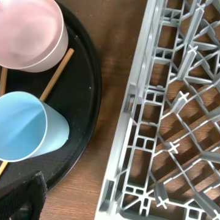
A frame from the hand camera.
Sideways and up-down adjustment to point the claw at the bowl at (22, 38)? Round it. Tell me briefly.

Roughly 8 inches left and 2 inches up.

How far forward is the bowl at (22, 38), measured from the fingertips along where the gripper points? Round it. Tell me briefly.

The bowl at (22, 38): 11 inches.

